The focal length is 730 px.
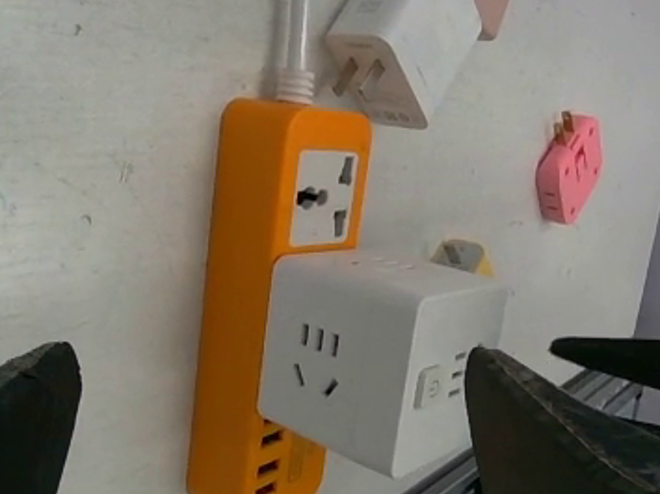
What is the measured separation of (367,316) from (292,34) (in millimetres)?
111

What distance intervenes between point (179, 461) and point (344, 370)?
3.55 inches

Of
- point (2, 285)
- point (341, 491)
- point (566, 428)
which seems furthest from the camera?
point (341, 491)

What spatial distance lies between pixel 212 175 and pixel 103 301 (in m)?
0.060

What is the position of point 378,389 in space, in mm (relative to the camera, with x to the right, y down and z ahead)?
(15, 44, 223)

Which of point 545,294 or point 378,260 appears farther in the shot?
point 545,294

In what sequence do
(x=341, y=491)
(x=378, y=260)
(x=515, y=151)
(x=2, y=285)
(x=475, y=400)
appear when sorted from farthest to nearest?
(x=515, y=151), (x=341, y=491), (x=378, y=260), (x=2, y=285), (x=475, y=400)

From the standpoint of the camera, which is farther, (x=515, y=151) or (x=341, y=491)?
(x=515, y=151)

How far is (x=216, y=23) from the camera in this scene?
24.7 centimetres

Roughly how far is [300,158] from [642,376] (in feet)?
0.446

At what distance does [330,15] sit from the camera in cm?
29.1

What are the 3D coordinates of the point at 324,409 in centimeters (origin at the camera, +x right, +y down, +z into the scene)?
(-0.2, 5.3, 23.7)

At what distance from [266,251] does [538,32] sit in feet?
0.889

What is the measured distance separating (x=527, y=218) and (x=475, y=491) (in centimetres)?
20.5

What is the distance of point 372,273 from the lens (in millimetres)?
238

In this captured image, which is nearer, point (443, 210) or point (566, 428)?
point (566, 428)

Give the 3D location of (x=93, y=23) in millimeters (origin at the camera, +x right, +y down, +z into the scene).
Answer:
(-68, -65, 210)

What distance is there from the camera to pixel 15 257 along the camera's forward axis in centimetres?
20.5

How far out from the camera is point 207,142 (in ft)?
0.836

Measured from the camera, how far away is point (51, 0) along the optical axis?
199mm

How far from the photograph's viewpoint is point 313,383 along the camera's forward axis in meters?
0.238

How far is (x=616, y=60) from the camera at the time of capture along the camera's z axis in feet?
1.821

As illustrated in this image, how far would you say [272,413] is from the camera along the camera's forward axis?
0.252 m
